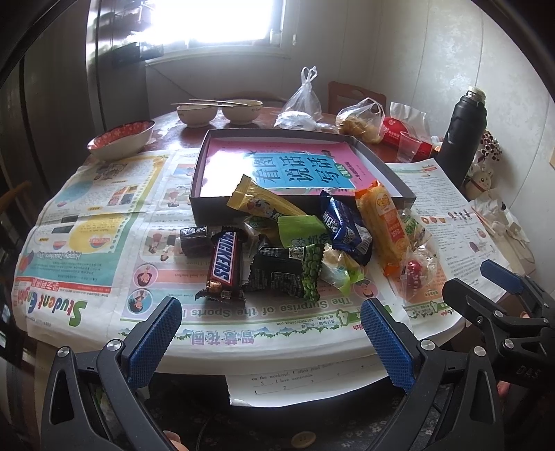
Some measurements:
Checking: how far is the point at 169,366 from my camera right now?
about 12.8 centimeters
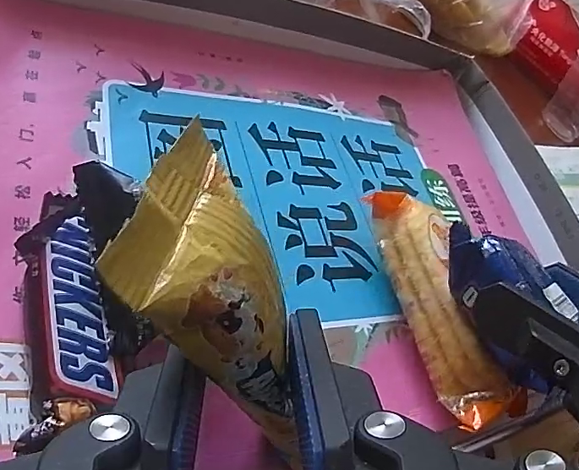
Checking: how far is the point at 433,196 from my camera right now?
about 26.2 centimeters
